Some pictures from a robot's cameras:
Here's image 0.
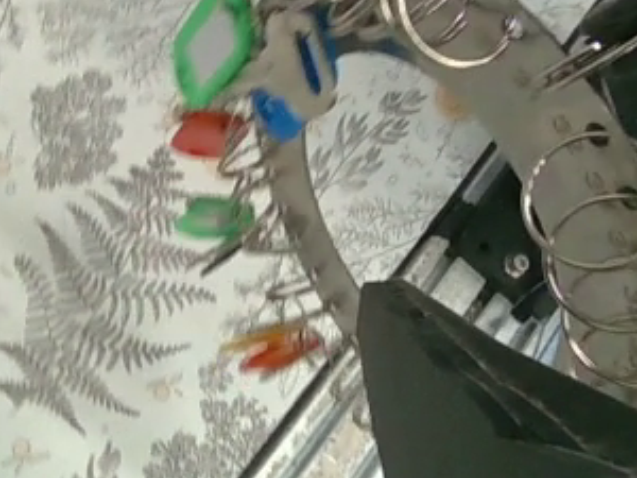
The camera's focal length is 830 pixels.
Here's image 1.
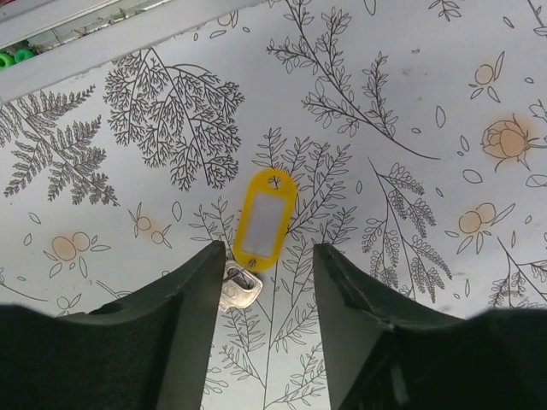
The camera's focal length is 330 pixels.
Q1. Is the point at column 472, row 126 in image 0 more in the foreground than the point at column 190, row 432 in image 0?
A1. Nope.

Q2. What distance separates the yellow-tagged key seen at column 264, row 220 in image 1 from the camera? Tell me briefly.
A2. The depth is 15.4 centimetres.

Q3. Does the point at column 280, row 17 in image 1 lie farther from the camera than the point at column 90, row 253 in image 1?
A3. Nope.

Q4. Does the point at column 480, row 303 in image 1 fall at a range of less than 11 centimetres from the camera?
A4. Nope.

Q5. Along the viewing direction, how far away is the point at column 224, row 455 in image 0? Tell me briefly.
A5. I'd estimate 41.8 centimetres.

